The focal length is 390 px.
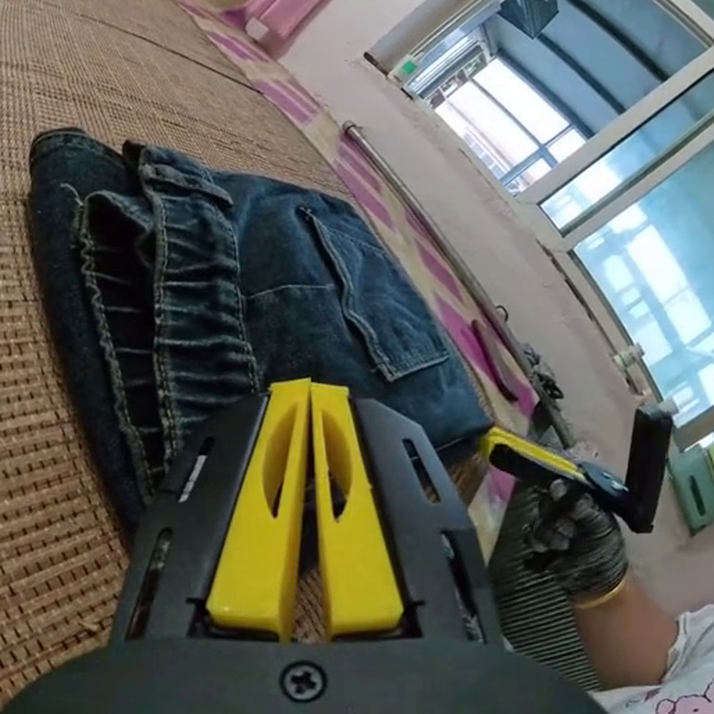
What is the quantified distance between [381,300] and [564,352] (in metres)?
1.220

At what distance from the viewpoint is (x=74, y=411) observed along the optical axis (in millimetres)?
178

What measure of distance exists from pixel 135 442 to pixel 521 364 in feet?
4.350

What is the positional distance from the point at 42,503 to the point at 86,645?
7.1 centimetres

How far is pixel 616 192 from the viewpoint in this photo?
1355mm

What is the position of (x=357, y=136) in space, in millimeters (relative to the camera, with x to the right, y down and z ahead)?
(19, -937, 1534)

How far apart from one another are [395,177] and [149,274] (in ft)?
4.850

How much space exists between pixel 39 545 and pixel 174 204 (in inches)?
8.52

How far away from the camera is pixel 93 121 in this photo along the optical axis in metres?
0.315

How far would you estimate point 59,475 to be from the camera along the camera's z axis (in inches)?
6.07

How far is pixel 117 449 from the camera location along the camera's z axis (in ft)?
0.538

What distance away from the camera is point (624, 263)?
141.2 centimetres

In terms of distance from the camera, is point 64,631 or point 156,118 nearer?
point 64,631

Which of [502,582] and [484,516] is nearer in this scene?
[484,516]

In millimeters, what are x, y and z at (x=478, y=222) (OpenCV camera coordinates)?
(481, -525, 1465)

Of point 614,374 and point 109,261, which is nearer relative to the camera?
point 109,261

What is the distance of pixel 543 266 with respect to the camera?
139.2 cm

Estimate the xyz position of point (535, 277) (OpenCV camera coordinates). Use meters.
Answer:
(0.680, -0.306, 1.405)

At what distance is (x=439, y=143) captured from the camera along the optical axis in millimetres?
1496

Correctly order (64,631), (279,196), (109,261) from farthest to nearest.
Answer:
1. (279,196)
2. (109,261)
3. (64,631)

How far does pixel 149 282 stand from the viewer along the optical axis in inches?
8.09

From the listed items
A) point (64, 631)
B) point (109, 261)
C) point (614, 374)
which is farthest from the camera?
point (614, 374)

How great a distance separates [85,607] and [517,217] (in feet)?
5.337
